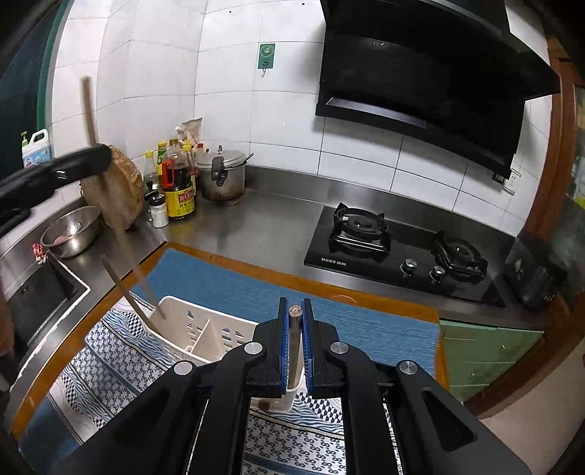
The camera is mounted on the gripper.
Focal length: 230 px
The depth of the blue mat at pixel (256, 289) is 47.1 centimeters.
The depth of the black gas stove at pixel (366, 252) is 69.6 centimeters.
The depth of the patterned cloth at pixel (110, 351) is 28.9 centimeters.
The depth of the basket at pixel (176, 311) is 26.8 centimeters.
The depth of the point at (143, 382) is 26.6 centimeters.
